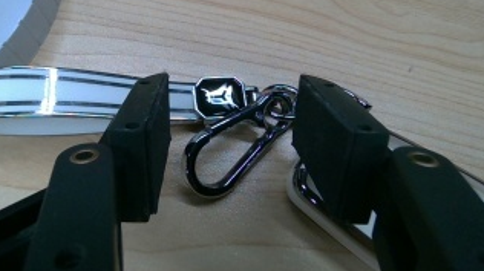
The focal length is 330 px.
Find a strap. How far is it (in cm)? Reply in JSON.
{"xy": [26, 101], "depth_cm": 9.7}
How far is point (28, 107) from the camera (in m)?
0.10
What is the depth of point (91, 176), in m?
0.06
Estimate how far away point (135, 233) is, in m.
0.10
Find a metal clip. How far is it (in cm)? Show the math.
Position in the image: (268, 112)
Edges: (191, 185), (283, 86)
Size in pixels = sqrt((283 - 191)^2 + (185 - 86)^2) = 135 px
Actual size ≈ 4.7 cm
Distance = focal length * actual size / size in pixels = 330 * 4.7 / 135 = 11.5 cm
